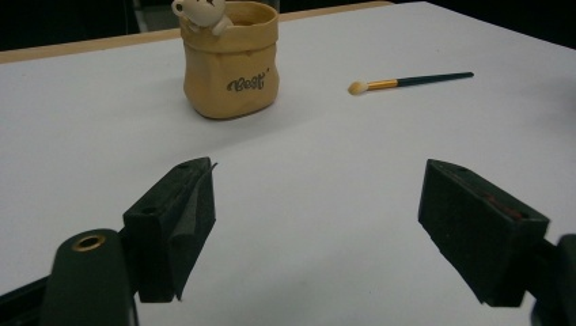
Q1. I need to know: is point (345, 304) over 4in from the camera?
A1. yes

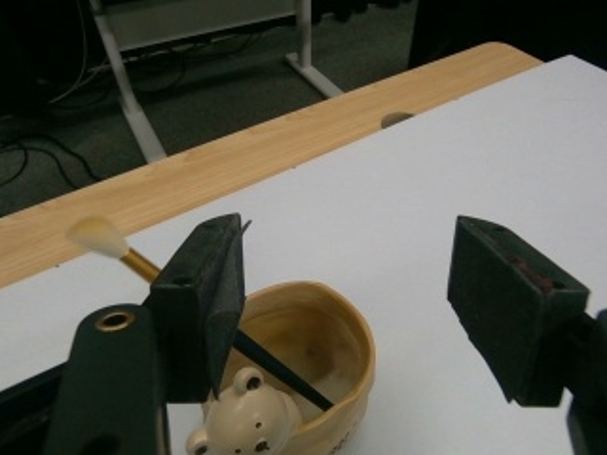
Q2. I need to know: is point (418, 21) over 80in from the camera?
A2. no

